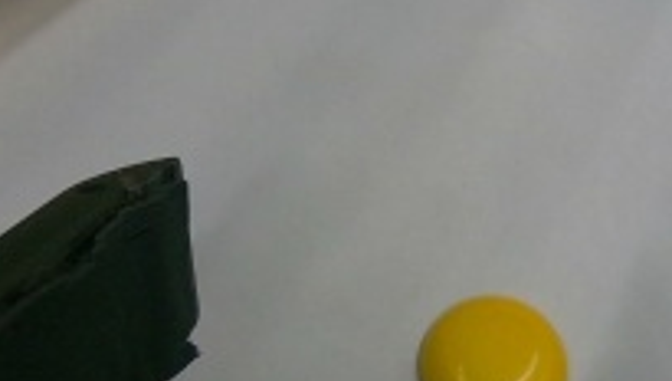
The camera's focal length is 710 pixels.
Find the distance between the surface at column 440, row 277 and the camera. In millimetres, please.
156 millimeters
How far away from the viewer does the dome sit (millimetres)? If it isn't there, say null.
137 millimeters
Report the depth value at the surface at column 581, row 208. In millimetres, please.
163 millimeters
